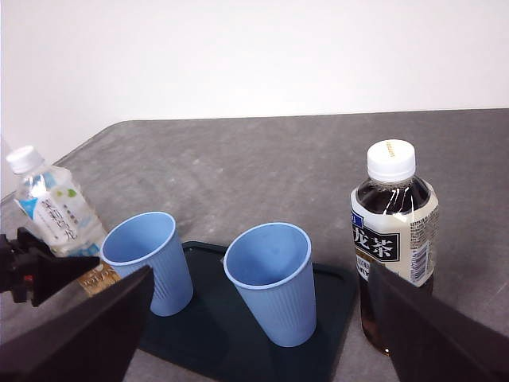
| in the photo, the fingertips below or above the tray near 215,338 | above |
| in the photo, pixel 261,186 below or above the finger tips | above |
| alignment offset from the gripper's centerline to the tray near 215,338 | 50 millimetres left, 221 millimetres down |
